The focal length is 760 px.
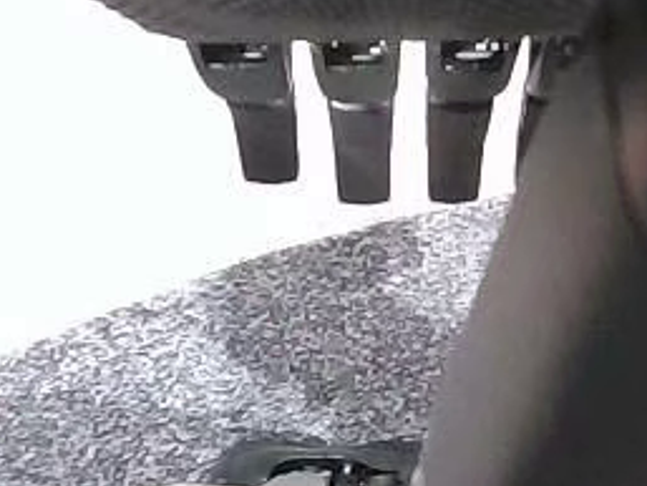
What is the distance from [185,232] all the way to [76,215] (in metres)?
0.069

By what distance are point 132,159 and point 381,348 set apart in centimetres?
20.9

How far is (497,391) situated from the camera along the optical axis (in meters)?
0.059

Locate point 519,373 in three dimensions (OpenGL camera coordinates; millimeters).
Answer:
(15, -10, -55)

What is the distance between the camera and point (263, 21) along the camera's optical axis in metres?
0.079

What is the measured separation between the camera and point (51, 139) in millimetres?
530

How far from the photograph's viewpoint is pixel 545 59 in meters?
0.132

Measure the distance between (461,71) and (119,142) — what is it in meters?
0.422

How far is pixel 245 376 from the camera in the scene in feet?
1.610

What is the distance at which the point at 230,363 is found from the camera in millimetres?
492

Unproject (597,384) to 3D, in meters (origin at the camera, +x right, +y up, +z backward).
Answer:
(0.018, -0.010, -0.049)

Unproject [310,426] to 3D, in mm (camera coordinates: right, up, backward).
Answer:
(-7, -116, -485)

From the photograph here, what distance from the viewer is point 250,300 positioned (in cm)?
50.0

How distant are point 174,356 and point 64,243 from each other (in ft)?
0.344

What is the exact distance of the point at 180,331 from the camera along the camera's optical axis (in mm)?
495

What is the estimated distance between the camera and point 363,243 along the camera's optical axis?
510mm

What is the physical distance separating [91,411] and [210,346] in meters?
0.078
